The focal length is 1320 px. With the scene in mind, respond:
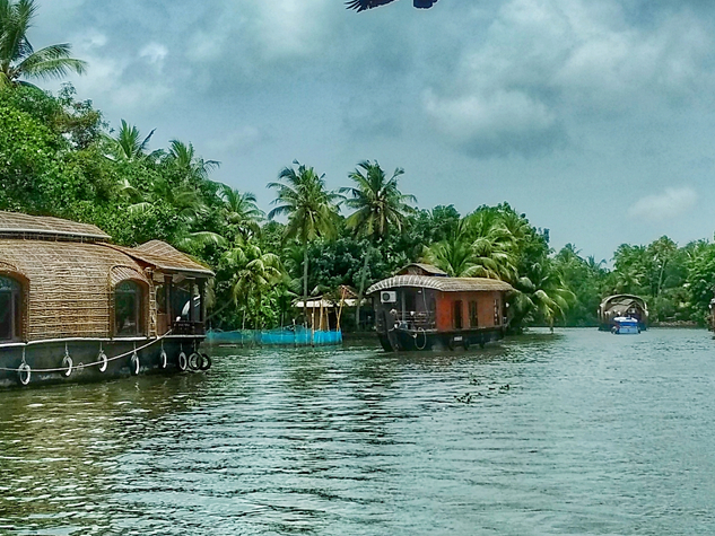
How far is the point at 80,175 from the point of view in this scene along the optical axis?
121 feet

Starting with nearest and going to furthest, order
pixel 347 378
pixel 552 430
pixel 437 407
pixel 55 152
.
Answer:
1. pixel 552 430
2. pixel 437 407
3. pixel 347 378
4. pixel 55 152

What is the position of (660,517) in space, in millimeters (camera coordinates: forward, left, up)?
(9805, -2265, -1866)

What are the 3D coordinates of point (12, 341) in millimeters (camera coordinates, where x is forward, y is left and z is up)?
(26906, 6899, -1475)

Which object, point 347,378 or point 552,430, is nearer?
point 552,430

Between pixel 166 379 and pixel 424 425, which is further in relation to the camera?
pixel 166 379

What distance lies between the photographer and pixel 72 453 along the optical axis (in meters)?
14.7

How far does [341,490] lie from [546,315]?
66.6m

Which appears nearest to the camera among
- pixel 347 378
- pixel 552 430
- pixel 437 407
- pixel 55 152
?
pixel 552 430

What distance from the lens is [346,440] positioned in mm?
15660

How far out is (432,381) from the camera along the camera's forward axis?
2790 centimetres

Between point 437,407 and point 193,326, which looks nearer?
point 437,407

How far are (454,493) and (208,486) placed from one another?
2265 mm

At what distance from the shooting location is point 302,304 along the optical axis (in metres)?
59.4

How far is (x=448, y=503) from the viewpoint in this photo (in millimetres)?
10522

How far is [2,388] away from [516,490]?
674 inches

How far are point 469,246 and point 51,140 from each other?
33295 millimetres

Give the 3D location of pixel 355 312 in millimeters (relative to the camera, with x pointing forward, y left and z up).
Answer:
(64145, 78, -2137)

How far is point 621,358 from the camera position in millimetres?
41192

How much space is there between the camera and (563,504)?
1043 cm

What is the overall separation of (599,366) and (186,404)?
53.6 feet

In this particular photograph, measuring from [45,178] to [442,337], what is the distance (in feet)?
56.2

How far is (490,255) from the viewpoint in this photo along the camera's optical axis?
66887mm
